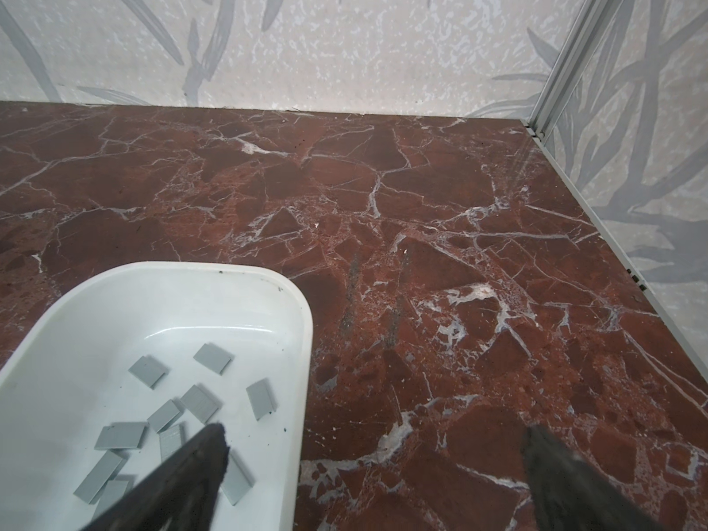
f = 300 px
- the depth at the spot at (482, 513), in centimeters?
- It's 19 centimeters away.
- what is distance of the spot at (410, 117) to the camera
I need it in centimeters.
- Maybe 49 centimeters.
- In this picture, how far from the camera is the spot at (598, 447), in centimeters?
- I'd say 21 centimeters.
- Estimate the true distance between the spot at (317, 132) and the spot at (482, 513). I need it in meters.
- It comes to 0.45 meters.
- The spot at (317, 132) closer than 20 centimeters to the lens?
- No.
